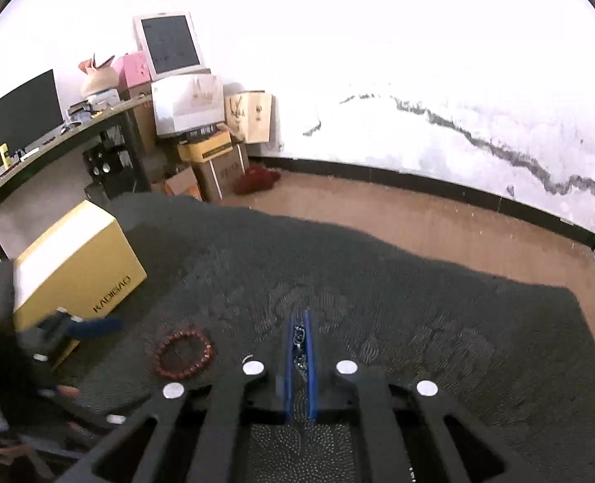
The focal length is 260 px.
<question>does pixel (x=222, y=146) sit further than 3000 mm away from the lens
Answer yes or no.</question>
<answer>no</answer>
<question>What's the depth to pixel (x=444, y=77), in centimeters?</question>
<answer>91.1 cm</answer>
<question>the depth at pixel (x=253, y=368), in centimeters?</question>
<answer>7.6 cm</answer>
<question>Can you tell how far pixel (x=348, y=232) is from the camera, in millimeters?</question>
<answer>369 mm</answer>
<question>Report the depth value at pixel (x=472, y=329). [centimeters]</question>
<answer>21.4 cm</answer>
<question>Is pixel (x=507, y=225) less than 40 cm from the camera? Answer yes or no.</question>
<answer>no</answer>
